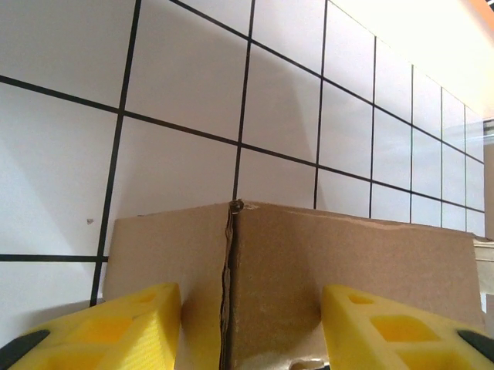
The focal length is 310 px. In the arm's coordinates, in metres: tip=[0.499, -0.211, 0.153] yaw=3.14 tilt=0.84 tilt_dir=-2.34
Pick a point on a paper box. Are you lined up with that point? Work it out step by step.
Paper box: pixel (347, 255)
Spot straight below the gripper: (250, 297)
Error right in the picture ≈ 0.031 m
Error up in the picture ≈ 0.012 m
Picture right, in the arm's axes = (cos(yaw), sin(yaw)) = (cos(3.14), sin(3.14)) = (-1.000, 0.002)
Picture up, in the arm's axes = (-sin(yaw), cos(yaw)) = (-0.002, -1.000)
Move = error right × picture right + error up × picture up = 0.031 × (-1.000, 0.002) + 0.012 × (-0.002, -1.000) = (-0.031, -0.012) m
New position = tip + move = (0.499, -0.211) + (-0.031, -0.012) = (0.468, -0.223) m
Distance to move = √((-0.031)² + (-0.012)²) = 0.033 m
Lined up (within 0.02 m)? 0.033 ≥ 0.02, so no
